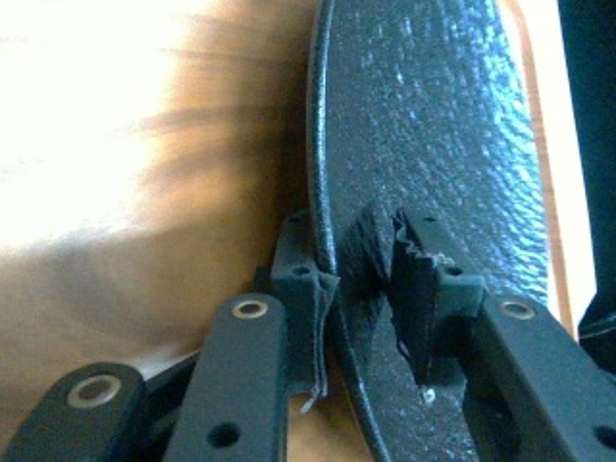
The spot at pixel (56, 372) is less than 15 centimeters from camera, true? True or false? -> true
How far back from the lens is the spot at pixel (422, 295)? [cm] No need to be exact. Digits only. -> 8
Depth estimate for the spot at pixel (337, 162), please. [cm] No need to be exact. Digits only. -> 10
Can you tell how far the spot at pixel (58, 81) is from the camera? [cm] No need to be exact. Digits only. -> 7
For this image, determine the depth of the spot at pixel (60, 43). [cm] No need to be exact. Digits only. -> 7
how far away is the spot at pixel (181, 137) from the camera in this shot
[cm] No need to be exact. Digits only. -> 9
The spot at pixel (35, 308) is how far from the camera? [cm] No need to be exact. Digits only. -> 7
